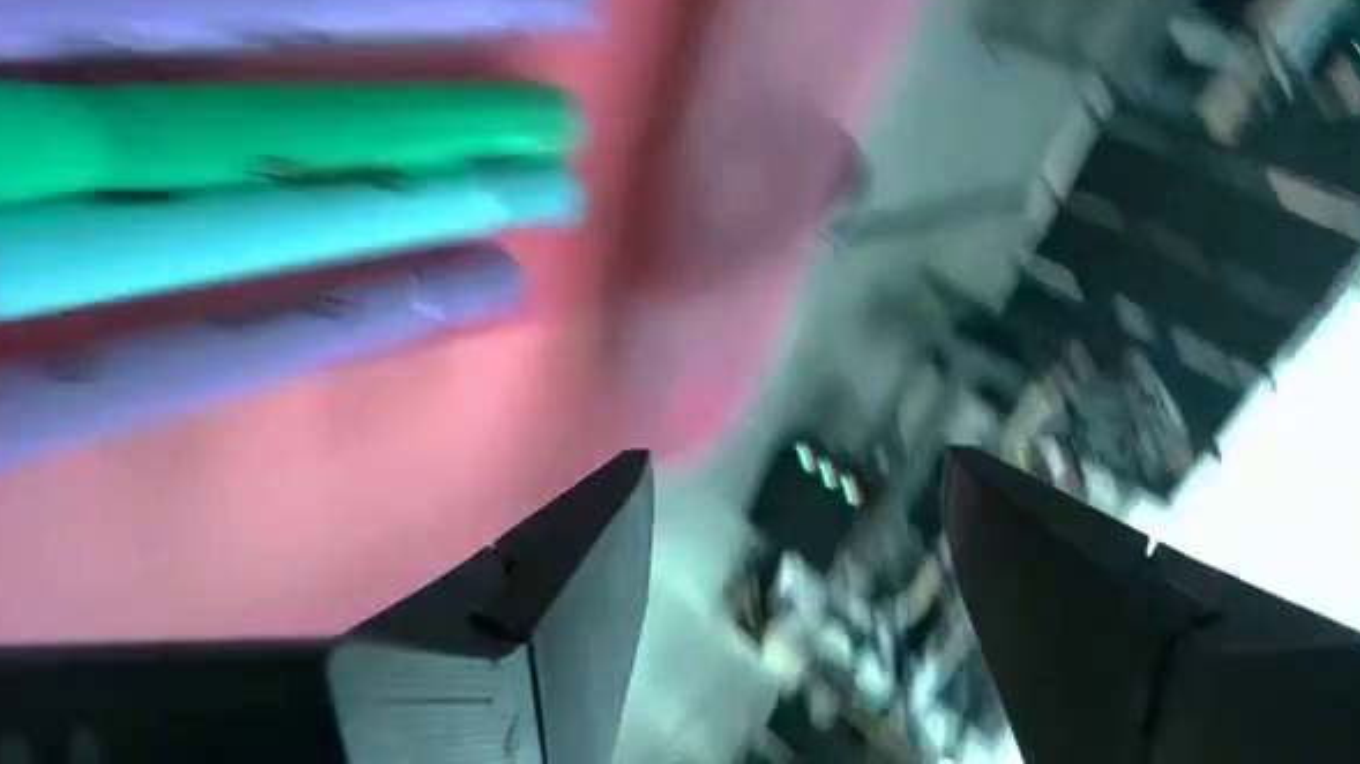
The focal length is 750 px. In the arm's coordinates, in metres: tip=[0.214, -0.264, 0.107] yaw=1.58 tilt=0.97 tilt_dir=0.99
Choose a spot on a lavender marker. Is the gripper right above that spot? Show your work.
Lavender marker: pixel (72, 398)
Going straight down, the gripper lands at: (402, 203)
Offset right in the picture: about -0.063 m
Offset up in the picture: about -0.003 m
Picture right, in the arm's axes = (cos(yaw), sin(yaw)) = (cos(1.58), sin(1.58)) = (-0.009, 1.000)
Picture up, in the arm's axes = (-sin(yaw), cos(yaw)) = (-1.000, -0.009)
Move = offset right * picture right + offset up * picture up = -0.063 * (-0.009, 1.000) + (-0.003) * (-1.000, -0.009) = (0.004, -0.063) m
New position = tip + move = (0.214, -0.264) + (0.004, -0.063) = (0.218, -0.327) m
Length of the move = sqrt(0.004^2 + (-0.063)^2) = 0.063 m
Lined up (within 0.02 m)? 0.063 >= 0.02, so no
